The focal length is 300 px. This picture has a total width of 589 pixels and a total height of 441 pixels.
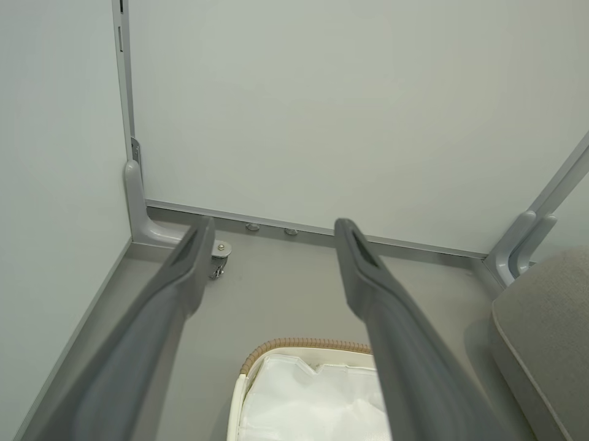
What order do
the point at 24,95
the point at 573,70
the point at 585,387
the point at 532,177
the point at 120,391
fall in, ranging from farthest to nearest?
1. the point at 532,177
2. the point at 573,70
3. the point at 585,387
4. the point at 24,95
5. the point at 120,391

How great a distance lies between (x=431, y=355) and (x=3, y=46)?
0.354 metres

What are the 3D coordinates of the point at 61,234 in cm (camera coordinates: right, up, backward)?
(-29.4, -1.8, -34.8)

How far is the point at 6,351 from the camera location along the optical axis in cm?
28.1

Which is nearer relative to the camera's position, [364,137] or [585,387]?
[585,387]

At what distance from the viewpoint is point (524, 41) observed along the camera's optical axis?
0.541 metres

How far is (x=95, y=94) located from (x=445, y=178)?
70.7cm

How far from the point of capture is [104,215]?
458 millimetres

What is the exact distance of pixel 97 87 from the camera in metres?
0.368

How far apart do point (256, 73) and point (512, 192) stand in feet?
2.164

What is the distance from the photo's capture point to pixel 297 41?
1.680 ft

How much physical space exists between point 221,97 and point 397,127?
36.2 centimetres

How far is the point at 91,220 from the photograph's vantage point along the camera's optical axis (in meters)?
0.418

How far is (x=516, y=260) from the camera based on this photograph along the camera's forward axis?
87.0 cm

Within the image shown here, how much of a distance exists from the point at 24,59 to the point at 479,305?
3.289ft

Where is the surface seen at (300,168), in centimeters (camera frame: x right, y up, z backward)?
(1.6, 11.8, -67.1)

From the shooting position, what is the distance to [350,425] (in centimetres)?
45.4

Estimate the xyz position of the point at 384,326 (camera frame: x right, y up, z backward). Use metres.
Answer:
(0.021, -0.025, -0.072)

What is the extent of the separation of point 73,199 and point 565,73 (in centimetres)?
87.8

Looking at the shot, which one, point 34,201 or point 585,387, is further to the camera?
point 585,387

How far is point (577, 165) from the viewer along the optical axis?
717 mm

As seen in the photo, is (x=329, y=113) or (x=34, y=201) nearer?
(x=34, y=201)

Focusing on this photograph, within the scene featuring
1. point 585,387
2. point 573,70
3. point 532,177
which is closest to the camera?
point 585,387
